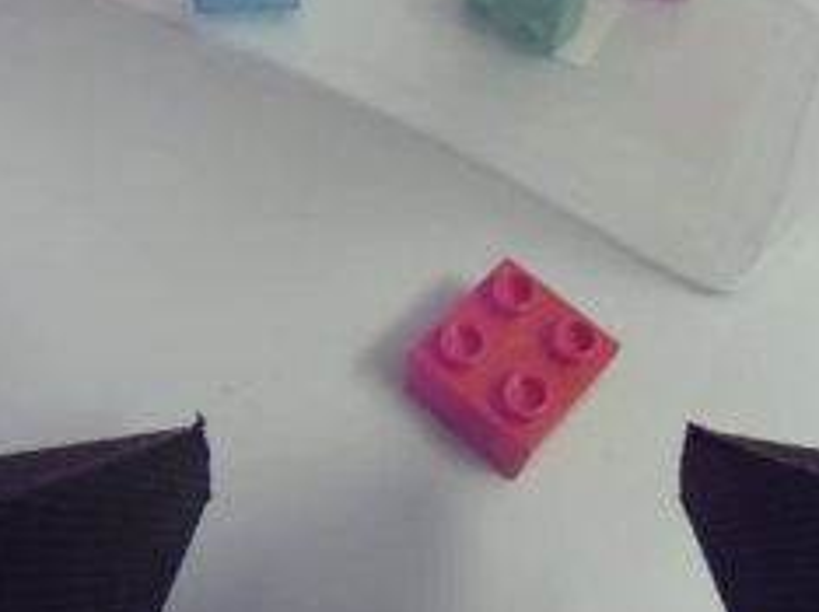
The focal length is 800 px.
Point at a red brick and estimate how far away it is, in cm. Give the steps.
Position in the image: (512, 365)
Opposite edges: (445, 429), (560, 297)
Span in pixels = sqrt((560 - 445)**2 + (429 - 297)**2) = 175 px
True span ~ 3.6 cm
Distance = focal length * true span / span in pixels = 800 * 3.6 / 175 = 16.5 cm
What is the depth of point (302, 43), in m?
0.211
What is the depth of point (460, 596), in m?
0.148
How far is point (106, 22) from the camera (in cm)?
22.7
